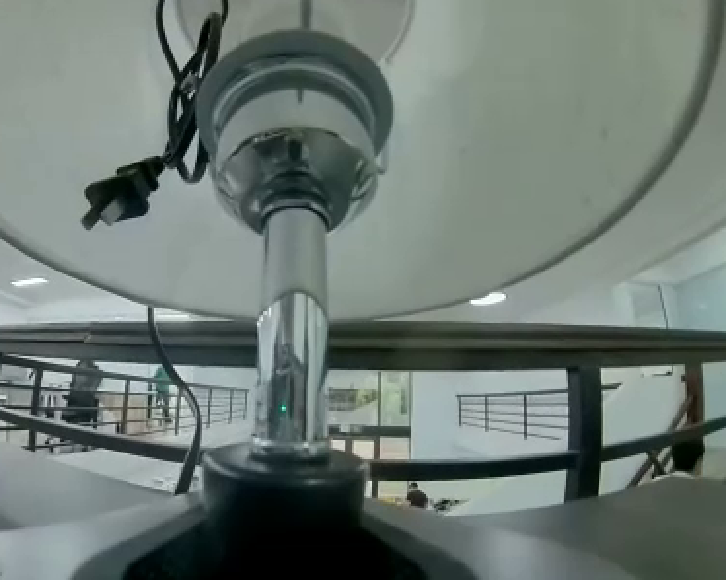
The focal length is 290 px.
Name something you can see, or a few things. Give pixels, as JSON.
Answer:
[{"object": "chrome stem", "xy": [292, 335]}]

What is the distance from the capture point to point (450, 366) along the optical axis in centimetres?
47.3

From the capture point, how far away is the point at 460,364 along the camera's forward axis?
18.72 inches

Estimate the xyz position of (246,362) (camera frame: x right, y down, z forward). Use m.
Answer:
(-0.183, 0.115, 0.430)

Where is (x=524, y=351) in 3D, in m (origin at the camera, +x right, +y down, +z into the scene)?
(0.278, 0.095, 0.488)

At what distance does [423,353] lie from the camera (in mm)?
469

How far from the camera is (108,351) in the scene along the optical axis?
40.7cm

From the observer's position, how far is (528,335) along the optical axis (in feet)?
1.630

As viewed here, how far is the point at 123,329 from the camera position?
1.400 feet

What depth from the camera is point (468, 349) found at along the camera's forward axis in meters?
0.477

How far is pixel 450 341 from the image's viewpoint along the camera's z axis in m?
0.475
